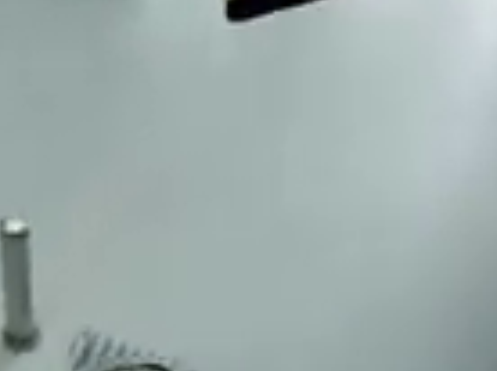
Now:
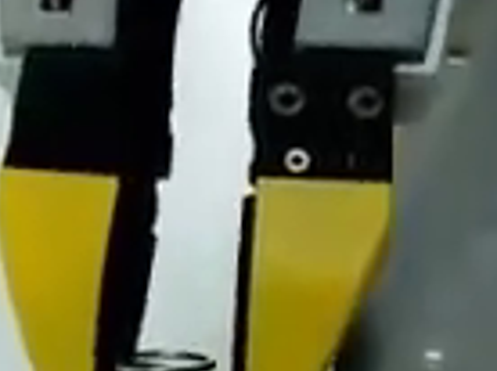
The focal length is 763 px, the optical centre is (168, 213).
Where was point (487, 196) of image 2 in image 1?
out of view
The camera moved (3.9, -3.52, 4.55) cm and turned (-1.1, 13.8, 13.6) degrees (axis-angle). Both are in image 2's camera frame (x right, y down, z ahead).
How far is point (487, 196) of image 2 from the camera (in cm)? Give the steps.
Same point in image 1: out of view, so can't triangulate
Depth by eye ≈ 26.3 cm
